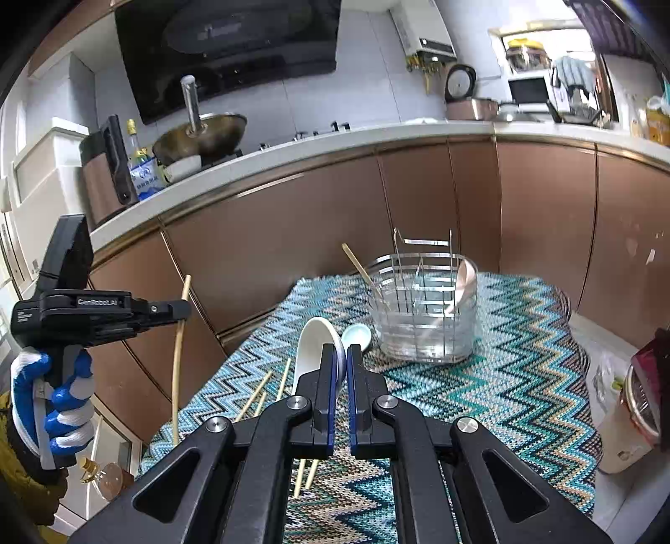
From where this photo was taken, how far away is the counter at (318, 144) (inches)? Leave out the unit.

21.5

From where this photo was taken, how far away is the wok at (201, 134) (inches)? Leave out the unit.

21.3

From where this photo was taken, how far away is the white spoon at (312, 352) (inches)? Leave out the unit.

6.3

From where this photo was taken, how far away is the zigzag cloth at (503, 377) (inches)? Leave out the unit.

10.8

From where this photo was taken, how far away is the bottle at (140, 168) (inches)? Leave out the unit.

23.2

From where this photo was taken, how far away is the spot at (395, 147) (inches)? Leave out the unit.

25.1

